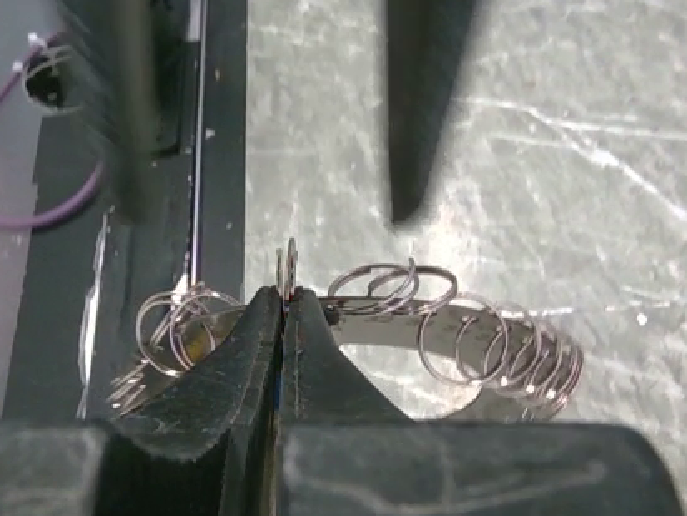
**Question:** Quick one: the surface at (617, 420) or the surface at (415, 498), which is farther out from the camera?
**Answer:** The surface at (617, 420).

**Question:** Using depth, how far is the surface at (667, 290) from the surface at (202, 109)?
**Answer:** 0.362 m.

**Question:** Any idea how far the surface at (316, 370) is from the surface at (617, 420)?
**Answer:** 0.354 m.

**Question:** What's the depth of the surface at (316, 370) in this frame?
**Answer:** 0.096 m.

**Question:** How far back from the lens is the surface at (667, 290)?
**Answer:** 0.432 m.

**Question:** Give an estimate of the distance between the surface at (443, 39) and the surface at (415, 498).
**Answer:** 0.074 m.

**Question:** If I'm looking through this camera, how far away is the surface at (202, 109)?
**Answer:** 0.517 m.

